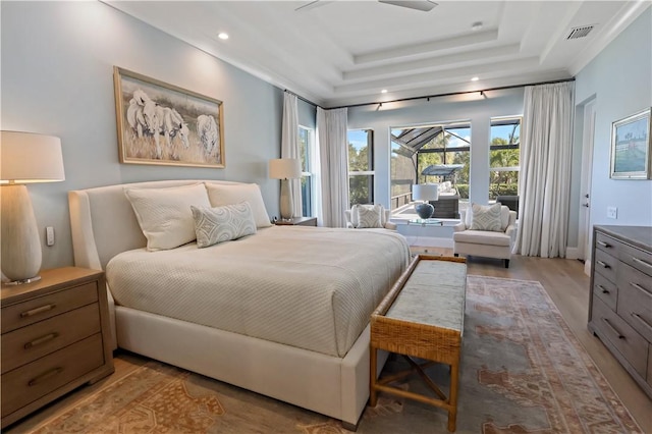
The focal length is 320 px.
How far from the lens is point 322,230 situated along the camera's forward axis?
3.34 meters

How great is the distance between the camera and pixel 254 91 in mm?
4375

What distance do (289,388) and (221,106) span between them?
3217mm

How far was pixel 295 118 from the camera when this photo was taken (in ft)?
16.9

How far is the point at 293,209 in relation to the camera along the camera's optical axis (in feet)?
16.7

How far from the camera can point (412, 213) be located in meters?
6.60

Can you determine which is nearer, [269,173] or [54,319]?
[54,319]

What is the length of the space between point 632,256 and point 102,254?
141 inches

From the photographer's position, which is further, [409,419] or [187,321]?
[187,321]

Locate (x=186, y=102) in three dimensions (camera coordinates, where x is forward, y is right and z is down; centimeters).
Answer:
(335, -145, -119)

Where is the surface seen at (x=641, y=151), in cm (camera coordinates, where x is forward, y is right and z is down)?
(284, 278, -58)

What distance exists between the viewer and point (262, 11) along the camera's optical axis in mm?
3100

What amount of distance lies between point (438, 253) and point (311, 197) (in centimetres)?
247

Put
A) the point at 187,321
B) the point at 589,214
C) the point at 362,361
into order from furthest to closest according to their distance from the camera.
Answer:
the point at 589,214
the point at 187,321
the point at 362,361

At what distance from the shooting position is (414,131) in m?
6.20

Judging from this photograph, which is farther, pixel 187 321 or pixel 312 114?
pixel 312 114

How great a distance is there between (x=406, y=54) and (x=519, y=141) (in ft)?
8.13

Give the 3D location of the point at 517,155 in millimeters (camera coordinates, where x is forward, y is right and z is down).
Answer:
(5398, 3207, -1035)

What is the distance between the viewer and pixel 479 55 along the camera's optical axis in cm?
436

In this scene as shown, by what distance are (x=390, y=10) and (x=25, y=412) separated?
169 inches

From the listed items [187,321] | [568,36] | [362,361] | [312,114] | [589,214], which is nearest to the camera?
[362,361]

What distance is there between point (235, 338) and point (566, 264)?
4717 mm

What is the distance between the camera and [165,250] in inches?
99.9
